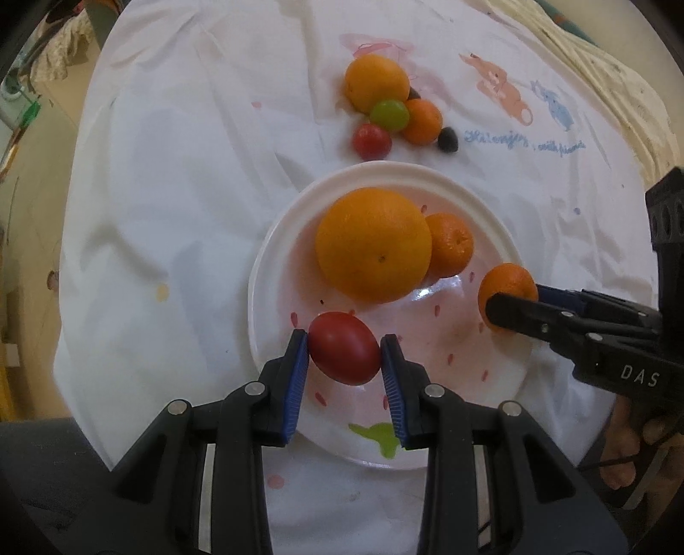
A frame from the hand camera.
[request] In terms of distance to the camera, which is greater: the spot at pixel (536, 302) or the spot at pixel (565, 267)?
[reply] The spot at pixel (565, 267) is more distant.
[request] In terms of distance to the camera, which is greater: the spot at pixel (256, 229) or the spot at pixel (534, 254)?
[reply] The spot at pixel (534, 254) is more distant.
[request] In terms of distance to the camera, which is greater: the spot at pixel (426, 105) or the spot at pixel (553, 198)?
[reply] The spot at pixel (553, 198) is more distant.
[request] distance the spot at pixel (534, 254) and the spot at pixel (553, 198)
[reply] Roughly 11.3 cm.
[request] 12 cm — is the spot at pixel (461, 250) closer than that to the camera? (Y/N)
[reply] N
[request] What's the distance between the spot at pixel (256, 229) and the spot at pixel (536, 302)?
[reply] They're about 16.6 cm apart.
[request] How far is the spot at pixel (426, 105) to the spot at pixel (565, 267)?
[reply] Straight line: 22.0 cm.
